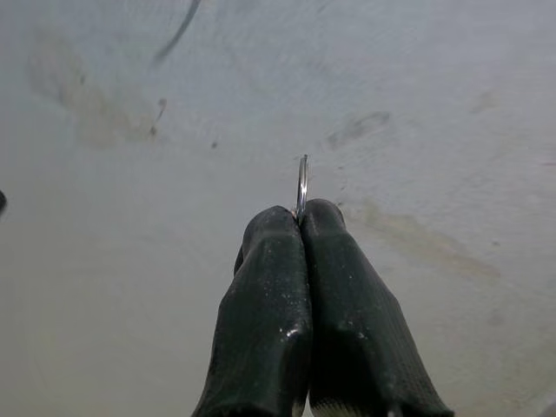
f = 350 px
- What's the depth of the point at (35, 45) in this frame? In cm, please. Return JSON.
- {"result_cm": 28.2}
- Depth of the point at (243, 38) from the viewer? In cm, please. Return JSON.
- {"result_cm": 25.5}
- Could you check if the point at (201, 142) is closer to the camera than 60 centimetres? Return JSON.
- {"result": true}
